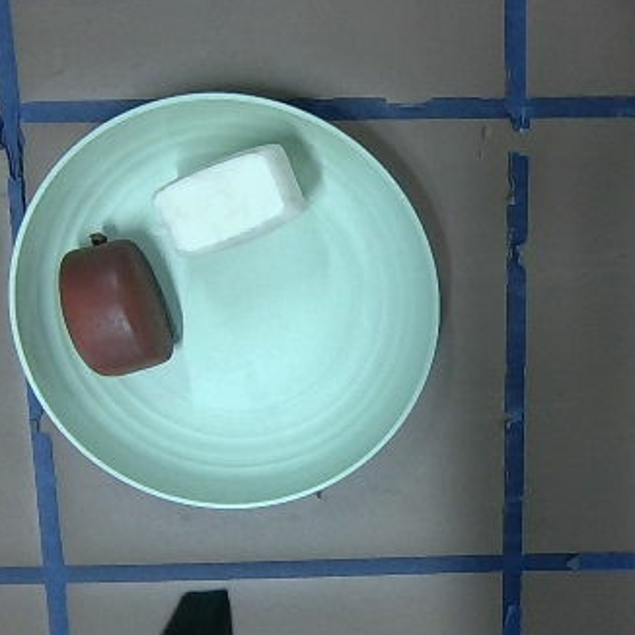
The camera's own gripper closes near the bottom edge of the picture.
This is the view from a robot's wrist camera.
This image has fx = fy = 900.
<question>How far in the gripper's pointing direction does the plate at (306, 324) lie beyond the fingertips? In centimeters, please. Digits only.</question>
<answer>29.4</answer>
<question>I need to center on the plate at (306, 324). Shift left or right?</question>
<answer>left</answer>
